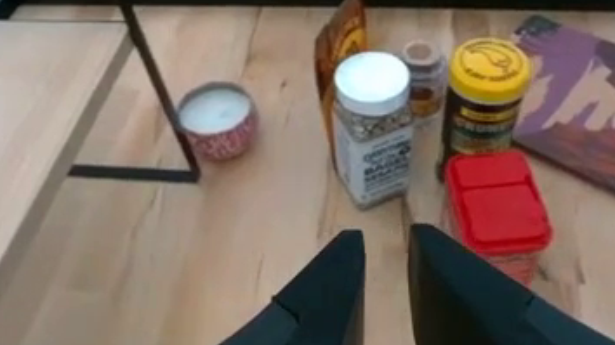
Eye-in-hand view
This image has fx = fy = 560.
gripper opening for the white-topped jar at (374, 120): 4.9 centimeters
